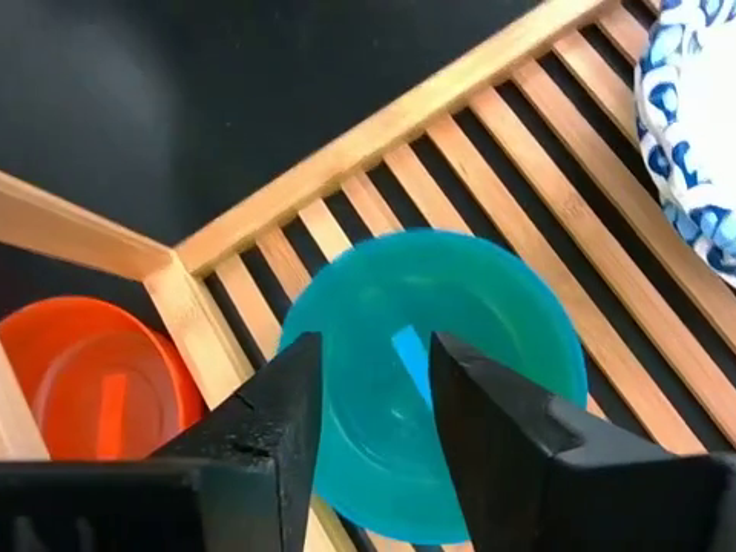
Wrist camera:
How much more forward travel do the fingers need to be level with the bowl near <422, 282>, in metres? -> 0.102 m
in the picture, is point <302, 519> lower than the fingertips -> Yes
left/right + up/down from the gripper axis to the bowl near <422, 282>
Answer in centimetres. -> Right: 2.3 cm, then down: 2.1 cm
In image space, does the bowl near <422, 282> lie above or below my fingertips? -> Above
